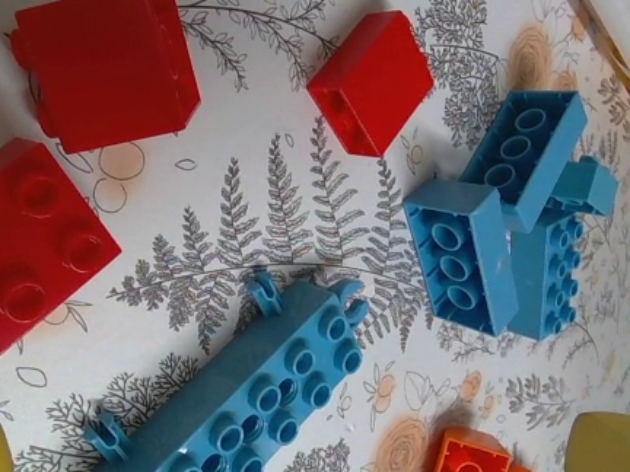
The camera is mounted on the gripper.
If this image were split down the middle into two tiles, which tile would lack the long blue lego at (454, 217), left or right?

left

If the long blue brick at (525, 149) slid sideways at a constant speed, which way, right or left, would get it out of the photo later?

left

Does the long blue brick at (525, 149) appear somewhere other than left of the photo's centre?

yes

